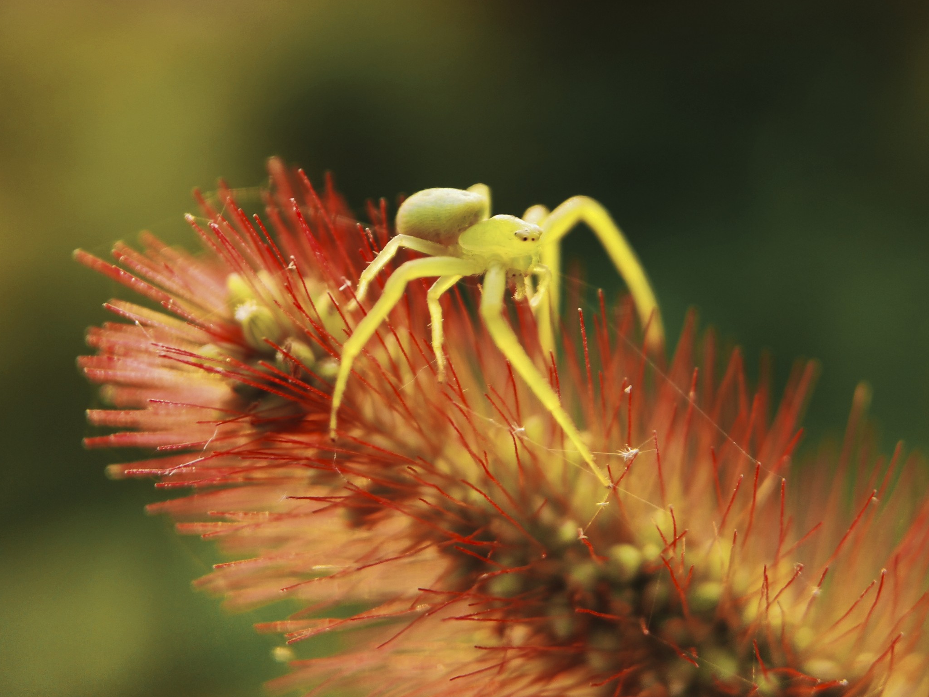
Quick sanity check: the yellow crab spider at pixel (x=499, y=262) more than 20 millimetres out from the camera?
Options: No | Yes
Yes
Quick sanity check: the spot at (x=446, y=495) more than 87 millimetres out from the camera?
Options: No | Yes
No
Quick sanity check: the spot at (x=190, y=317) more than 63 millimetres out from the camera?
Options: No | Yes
No
